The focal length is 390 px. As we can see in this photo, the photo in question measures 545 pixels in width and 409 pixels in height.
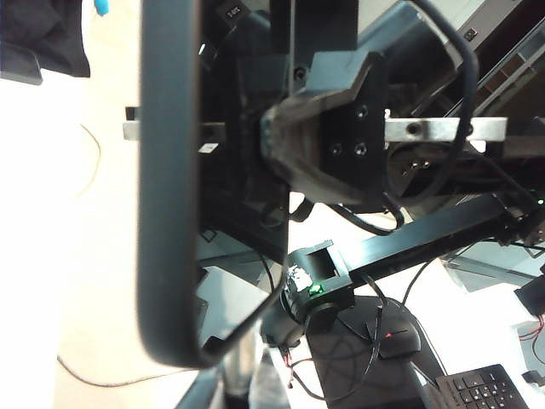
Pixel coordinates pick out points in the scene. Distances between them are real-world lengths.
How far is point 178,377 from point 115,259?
0.512 feet

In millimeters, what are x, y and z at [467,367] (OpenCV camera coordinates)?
(284, 246, 589)

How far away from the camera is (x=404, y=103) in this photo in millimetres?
235

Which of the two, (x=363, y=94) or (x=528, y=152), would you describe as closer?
(x=363, y=94)

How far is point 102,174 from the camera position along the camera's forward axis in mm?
541

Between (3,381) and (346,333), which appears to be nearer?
(3,381)

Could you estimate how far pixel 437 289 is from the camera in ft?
2.302

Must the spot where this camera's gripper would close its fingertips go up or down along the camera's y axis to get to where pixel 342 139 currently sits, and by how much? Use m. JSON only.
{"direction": "up", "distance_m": 0.066}

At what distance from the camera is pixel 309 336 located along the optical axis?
1.654ft

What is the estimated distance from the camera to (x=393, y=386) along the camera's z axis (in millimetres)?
511

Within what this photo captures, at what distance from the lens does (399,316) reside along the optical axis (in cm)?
59.5

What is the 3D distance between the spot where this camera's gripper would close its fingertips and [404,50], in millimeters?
202

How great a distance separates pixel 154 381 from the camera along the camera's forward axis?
0.394 m

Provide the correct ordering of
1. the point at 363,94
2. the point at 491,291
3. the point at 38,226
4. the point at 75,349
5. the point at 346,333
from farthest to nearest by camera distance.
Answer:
the point at 491,291 → the point at 346,333 → the point at 38,226 → the point at 75,349 → the point at 363,94

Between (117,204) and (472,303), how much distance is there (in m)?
0.608

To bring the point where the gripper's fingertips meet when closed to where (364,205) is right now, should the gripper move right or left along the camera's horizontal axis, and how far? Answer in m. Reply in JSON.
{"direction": "right", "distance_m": 0.045}

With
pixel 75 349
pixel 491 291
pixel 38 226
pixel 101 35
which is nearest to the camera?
pixel 75 349

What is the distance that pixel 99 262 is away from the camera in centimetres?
44.5

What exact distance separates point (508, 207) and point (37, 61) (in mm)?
651

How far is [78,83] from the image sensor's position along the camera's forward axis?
649mm

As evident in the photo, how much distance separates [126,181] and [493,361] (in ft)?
2.049

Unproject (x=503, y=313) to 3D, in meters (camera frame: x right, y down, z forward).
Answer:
(0.385, 0.185, 0.669)

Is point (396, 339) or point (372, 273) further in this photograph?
point (396, 339)

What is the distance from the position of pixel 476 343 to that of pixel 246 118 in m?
0.655

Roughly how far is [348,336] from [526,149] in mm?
323

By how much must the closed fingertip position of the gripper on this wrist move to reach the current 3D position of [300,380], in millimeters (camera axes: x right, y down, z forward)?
(33, 168, 362)

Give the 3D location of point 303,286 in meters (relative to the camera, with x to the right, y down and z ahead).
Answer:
(0.025, 0.085, 0.404)
